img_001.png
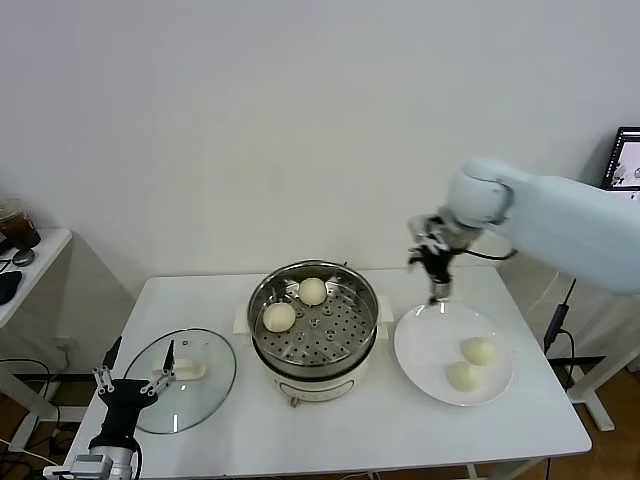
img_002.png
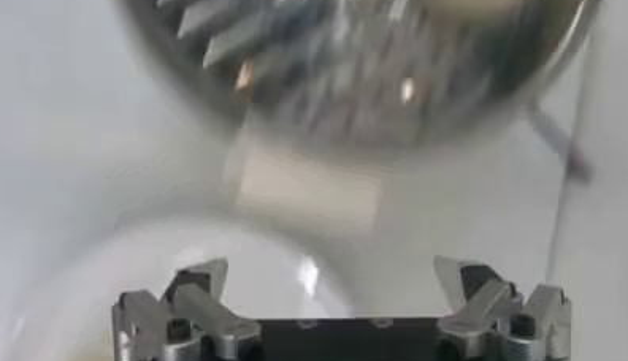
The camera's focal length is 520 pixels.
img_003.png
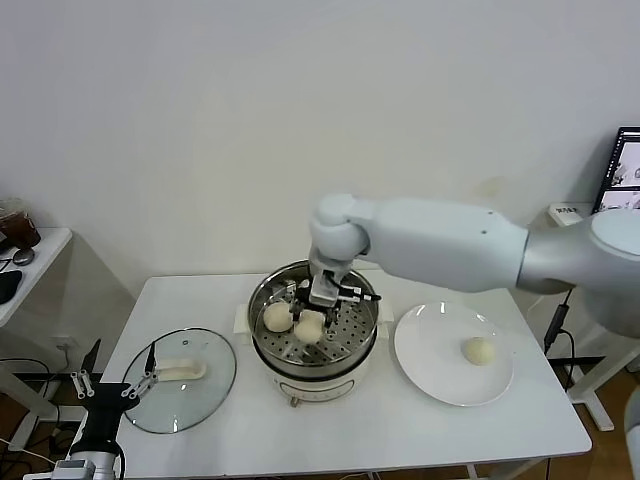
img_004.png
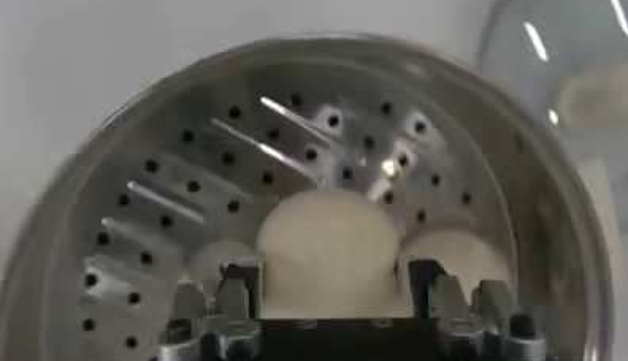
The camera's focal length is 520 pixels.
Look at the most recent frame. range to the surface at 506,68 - 19.2 inches.
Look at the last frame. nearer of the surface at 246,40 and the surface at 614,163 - The surface at 246,40.
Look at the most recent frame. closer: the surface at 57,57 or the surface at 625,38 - The surface at 57,57.
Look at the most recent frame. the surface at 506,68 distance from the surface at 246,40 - 9.7 inches.
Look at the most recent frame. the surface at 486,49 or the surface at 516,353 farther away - The surface at 486,49.
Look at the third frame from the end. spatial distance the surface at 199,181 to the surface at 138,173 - 2.0 inches.
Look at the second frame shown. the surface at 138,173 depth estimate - 17.6 inches.
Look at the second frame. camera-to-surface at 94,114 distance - 17.3 inches.
